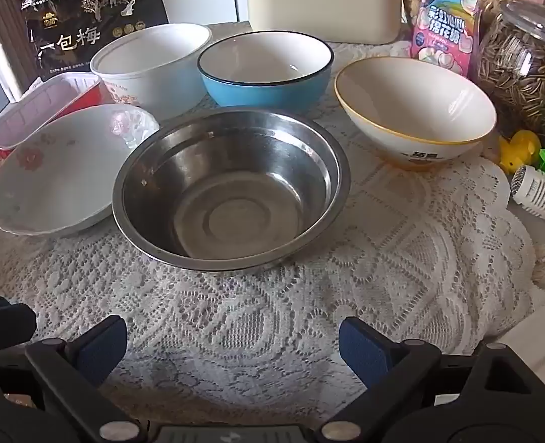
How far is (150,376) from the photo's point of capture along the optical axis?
22.3cm

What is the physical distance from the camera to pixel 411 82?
36.2cm

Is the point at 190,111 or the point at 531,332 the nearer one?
the point at 531,332

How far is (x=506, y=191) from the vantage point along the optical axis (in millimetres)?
304

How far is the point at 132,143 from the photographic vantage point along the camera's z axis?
366mm

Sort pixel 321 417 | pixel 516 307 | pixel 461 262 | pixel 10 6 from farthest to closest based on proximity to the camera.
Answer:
pixel 10 6, pixel 461 262, pixel 516 307, pixel 321 417

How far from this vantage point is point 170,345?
23.9 cm

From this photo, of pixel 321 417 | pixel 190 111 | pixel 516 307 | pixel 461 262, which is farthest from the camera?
pixel 190 111

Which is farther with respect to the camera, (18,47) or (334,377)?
(18,47)

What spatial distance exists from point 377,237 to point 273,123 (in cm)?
12.7

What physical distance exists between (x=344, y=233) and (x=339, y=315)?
73 mm

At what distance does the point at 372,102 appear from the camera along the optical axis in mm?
360

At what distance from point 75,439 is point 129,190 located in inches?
9.53

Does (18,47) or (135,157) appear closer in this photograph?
(135,157)

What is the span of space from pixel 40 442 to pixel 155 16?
60.9 cm

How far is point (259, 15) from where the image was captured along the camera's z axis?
20.77 inches

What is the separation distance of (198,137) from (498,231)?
0.899 ft

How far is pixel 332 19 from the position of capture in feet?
1.67

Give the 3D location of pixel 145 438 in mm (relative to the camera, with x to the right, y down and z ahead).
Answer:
(-20, 36, 52)

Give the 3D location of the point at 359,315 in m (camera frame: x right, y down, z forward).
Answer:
(0.060, 0.063, 0.246)

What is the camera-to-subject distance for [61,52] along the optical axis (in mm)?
505

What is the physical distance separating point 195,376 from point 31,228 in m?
0.22

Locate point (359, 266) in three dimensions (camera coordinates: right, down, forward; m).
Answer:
(0.065, 0.033, 0.274)
